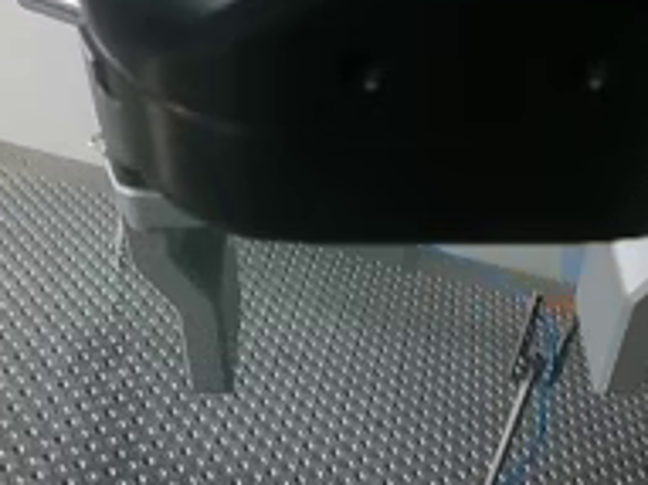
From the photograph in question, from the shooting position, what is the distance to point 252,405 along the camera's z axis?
29.66 inches

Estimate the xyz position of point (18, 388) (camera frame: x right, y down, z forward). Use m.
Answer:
(-0.213, 0.102, 0.715)

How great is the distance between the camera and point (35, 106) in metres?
1.559

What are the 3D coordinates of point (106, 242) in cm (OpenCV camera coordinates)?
(-19.6, 0.0, 93.7)

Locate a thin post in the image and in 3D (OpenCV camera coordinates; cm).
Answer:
(520, 405), at (13.0, 10.7, 67.1)

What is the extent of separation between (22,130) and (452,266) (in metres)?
0.817

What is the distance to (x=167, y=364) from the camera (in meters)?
0.780

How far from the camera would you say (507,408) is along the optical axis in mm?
822

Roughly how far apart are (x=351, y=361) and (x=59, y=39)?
0.870m

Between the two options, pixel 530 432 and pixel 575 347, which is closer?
pixel 530 432

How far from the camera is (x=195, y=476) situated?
0.668 metres

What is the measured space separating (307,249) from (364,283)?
0.240ft

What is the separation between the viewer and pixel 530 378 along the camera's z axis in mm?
657

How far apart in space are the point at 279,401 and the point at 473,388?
0.173 m

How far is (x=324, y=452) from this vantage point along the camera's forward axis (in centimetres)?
72.0

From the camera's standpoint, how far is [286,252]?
99.0 centimetres
